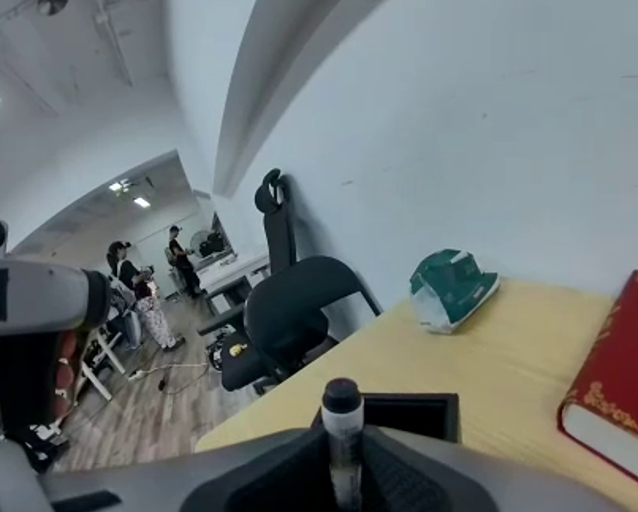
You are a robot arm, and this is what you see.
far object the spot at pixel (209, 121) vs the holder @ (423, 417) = spot at pixel (209, 121)
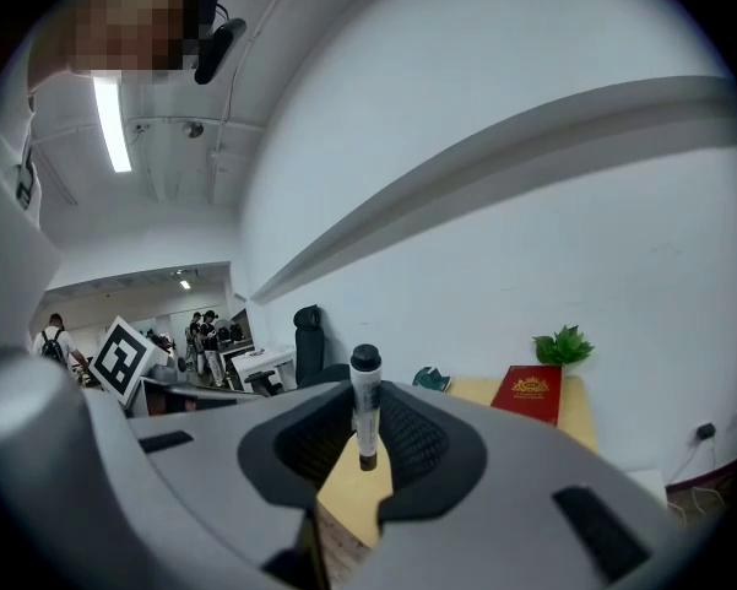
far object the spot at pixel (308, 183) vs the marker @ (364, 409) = spot at pixel (308, 183)
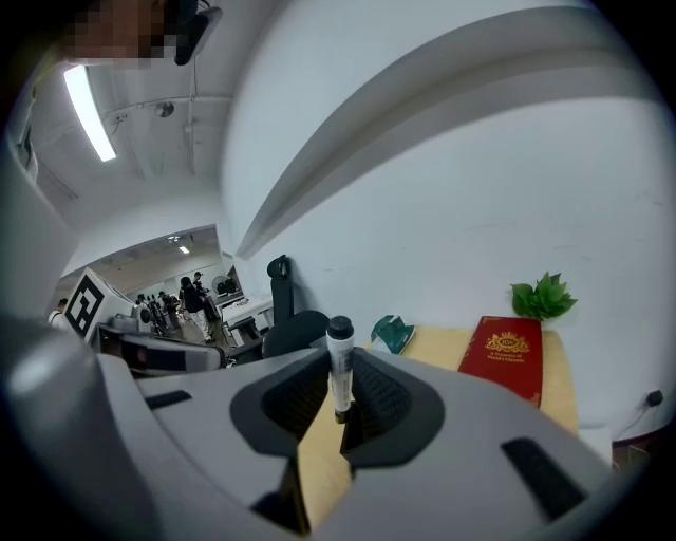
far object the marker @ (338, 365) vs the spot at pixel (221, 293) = spot at pixel (221, 293)
